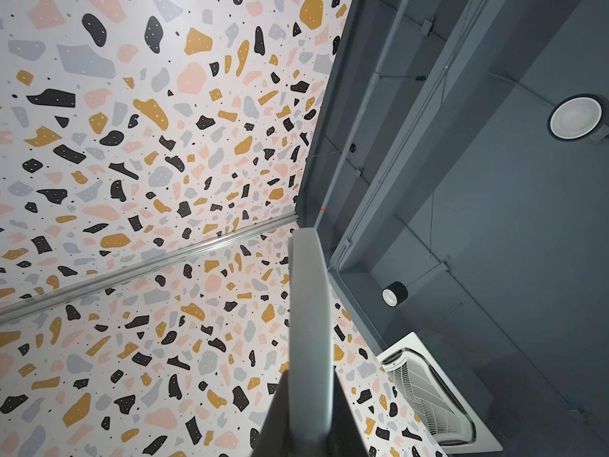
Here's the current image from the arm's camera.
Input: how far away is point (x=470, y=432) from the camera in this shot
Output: about 199.5 centimeters
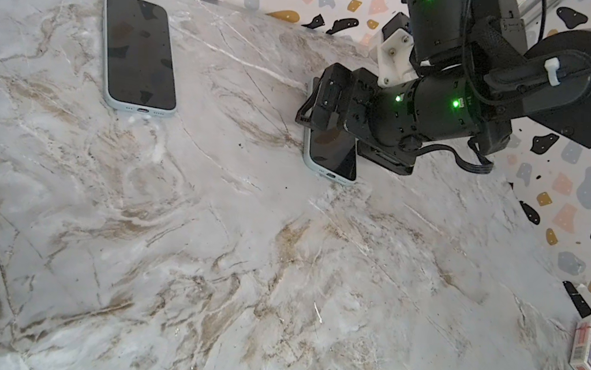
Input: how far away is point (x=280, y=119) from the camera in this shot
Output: about 48.6 centimeters
